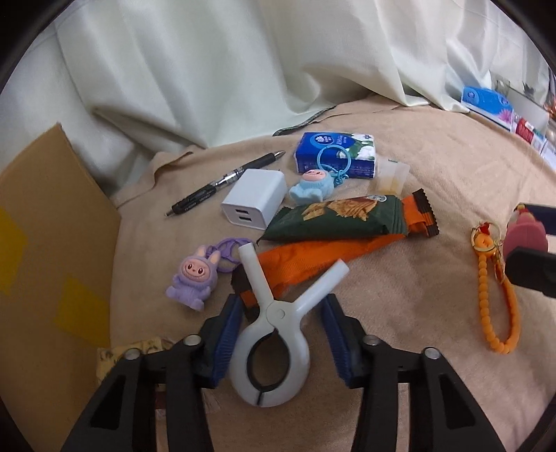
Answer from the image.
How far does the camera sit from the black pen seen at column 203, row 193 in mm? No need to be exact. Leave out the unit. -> 184
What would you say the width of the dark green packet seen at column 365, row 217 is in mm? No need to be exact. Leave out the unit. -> 24
